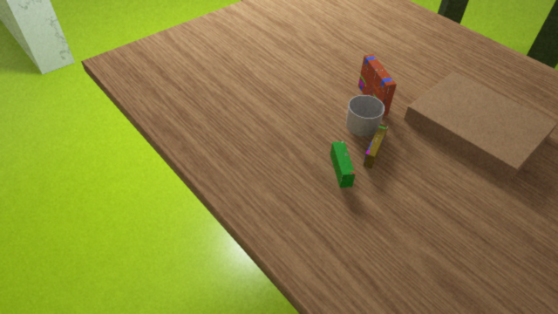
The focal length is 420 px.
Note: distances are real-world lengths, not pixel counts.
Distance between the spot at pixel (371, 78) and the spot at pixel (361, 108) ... 2.4 in
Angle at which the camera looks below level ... 48°
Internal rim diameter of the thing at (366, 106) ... 2.5 in
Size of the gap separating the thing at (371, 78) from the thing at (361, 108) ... 0.4 in
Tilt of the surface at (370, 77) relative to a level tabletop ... 90°
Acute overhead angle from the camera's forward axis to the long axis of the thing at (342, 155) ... 9°
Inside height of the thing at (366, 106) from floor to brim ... 1.6 in
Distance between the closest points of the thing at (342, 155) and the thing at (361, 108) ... 2.3 in
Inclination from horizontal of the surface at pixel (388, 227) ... 0°
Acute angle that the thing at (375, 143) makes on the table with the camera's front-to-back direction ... 25°
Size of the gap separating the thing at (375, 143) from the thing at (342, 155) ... 1.2 in
